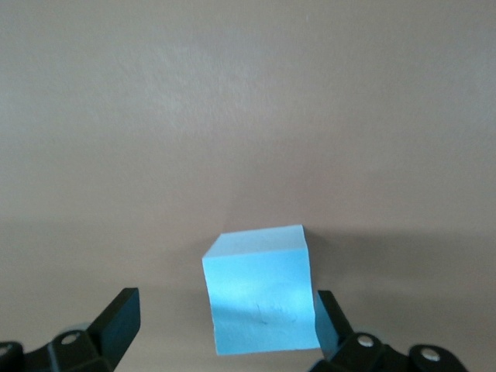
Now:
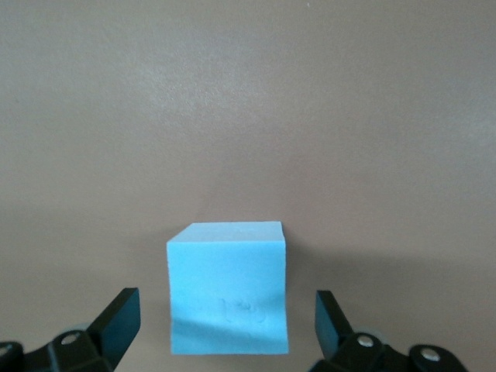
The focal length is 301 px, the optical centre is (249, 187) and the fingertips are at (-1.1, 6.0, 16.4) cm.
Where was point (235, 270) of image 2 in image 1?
[265, 277]
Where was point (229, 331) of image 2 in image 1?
[265, 331]
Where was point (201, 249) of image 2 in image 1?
[234, 262]
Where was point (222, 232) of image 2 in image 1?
[250, 242]
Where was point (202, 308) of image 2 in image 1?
[239, 314]
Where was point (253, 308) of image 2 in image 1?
[285, 309]
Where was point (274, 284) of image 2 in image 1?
[301, 286]
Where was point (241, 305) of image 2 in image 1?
[273, 308]
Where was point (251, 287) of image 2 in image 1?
[281, 291]
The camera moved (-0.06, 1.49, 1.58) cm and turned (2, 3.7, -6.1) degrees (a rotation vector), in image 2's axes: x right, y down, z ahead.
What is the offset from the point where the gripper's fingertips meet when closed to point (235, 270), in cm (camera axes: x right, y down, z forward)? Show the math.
Match in image 1: (265, 277)
Lens distortion: small
With the camera's turn undone = (265, 277) rotated by (-2, -3.7, 6.1) degrees = (235, 289)
Shift in y = 289 − 270 = 19 px
Pixels from centre = 289 − 187 = 102 px
Depth = (focal length × move down − pixels from centre × move ahead) ÷ shift = (301 × 1.49 − 102 × 1.58) ÷ 19 = (448.49 − 161.16) ÷ 19 = 287.33 ÷ 19 = 15.1 cm
Right of the camera = (x − centre x) × depth ÷ focal length = (235 − 249) × 15.1 ÷ 301 = -0.7 cm
Down from the camera = (y − centre y) × depth ÷ focal length = (270 − 187) × 15.1 ÷ 301 = 4.2 cm
From the fingertips = (right, down, depth) − fingertips = (-0.7, 4.2, 15.1) − (-1.1, 6.0, 16.4) = (0.4, -1.8, -1.3) cm
Between the fingers? no
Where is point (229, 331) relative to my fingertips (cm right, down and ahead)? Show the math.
Match in image 1: (265, 331)
Lens distortion: small
With the camera's turn undone = (265, 331) rotated by (-2, -3.7, 6.1) degrees = (229, 344)
Shift in y = 344 − 331 = 13 px
Pixels from centre = 344 − 187 = 157 px
Depth = (focal length × move down − pixels from centre × move ahead) ÷ shift = (301 × 1.49 − 157 × 1.58) ÷ 13 = (448.49 − 248.06) ÷ 13 = 200.43 ÷ 13 = 15.4 cm
Right of the camera = (x − centre x) × depth ÷ focal length = (229 − 249) × 15.4 ÷ 301 = -1.0 cm
Down from the camera = (y − centre y) × depth ÷ focal length = (331 − 187) × 15.4 ÷ 301 = 7.4 cm
From the fingertips = (right, down, depth) − fingertips = (-1.0, 7.4, 15.4) − (-1.1, 6.0, 16.4) = (0.1, 1.4, -1.0) cm
Between the fingers? maybe
